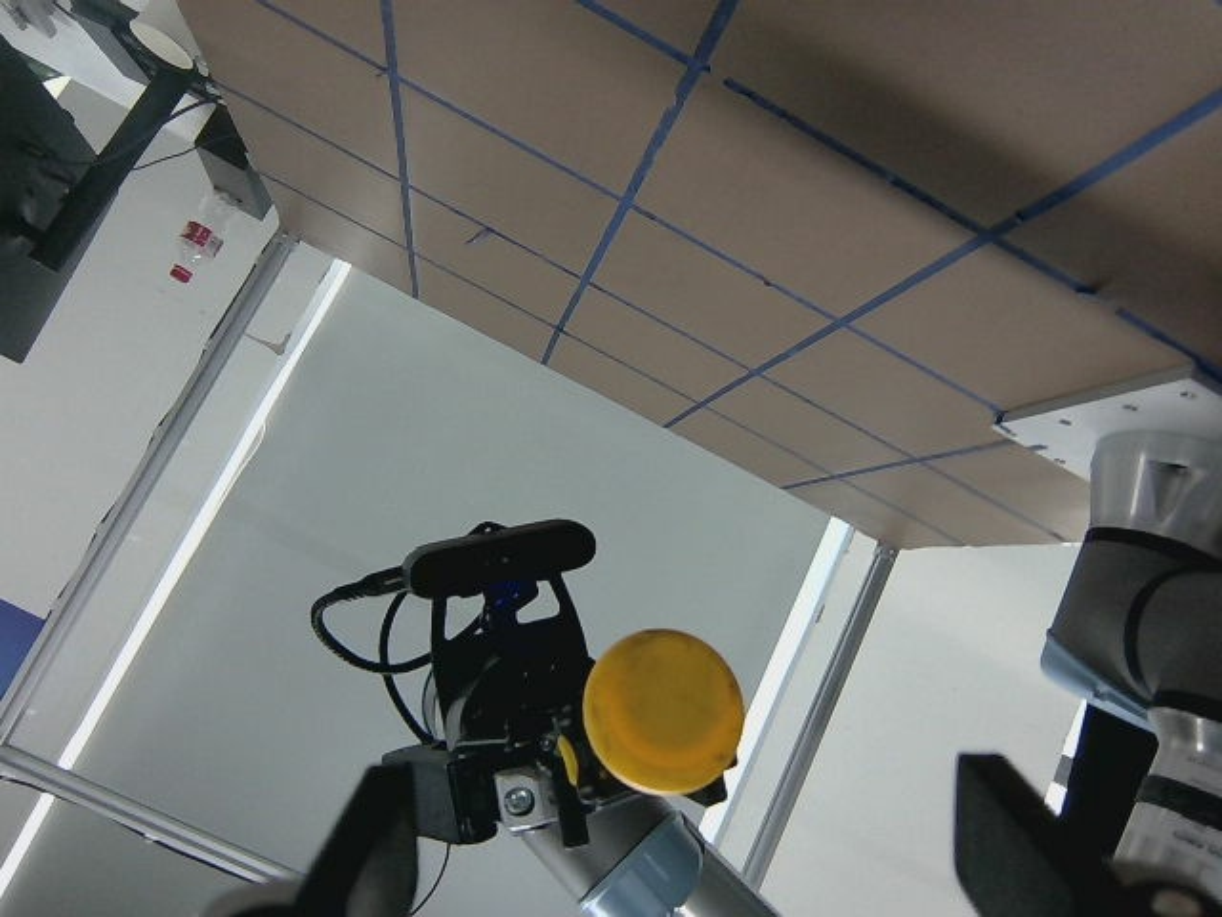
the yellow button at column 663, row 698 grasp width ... 0.039 meters.
